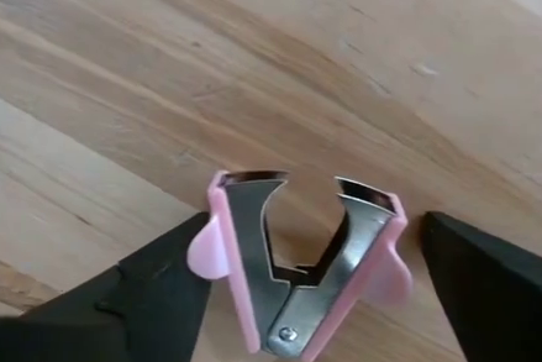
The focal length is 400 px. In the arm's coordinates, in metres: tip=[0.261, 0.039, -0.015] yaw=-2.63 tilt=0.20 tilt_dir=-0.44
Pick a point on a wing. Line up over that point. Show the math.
Wing: at (204, 250)
Spot straight below the gripper: (325, 226)
Error right in the picture ≈ -0.026 m
Error up in the picture ≈ 0.002 m
Picture right, in the arm's axes = (cos(yaw), sin(yaw)) = (cos(-2.63), sin(-2.63)) = (-0.872, -0.490)
Picture up, in the arm's axes = (-sin(yaw), cos(yaw)) = (0.490, -0.872)
Move = error right * picture right + error up * picture up = -0.026 * (-0.872, -0.490) + 0.002 * (0.490, -0.872) = (0.024, 0.011) m
Target = tip + move = (0.261, 0.039) + (0.024, 0.011) = (0.285, 0.050) m
Distance to move = sqrt(0.024^2 + 0.011^2) = 0.026 m
Already lined up (within 0.02 m)? 0.026 >= 0.02, so no
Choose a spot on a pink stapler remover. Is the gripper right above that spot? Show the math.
Pink stapler remover: at (304, 274)
Spot straight below the gripper: (325, 226)
Error right in the picture ≈ -0.005 m
Error up in the picture ≈ -0.007 m
Picture right, in the arm's axes = (cos(yaw), sin(yaw)) = (cos(-2.63), sin(-2.63)) = (-0.872, -0.490)
Picture up, in the arm's axes = (-sin(yaw), cos(yaw)) = (0.490, -0.872)
Move = error right * picture right + error up * picture up = -0.005 * (-0.872, -0.490) + (-0.007) * (0.490, -0.872) = (0.001, 0.009) m
Target = tip + move = (0.261, 0.039) + (0.001, 0.009) = (0.262, 0.048) m
Distance to move = sqrt(0.001^2 + 0.009^2) = 0.009 m
Lined up (within 0.02 m)? 0.009 < 0.02, so yes
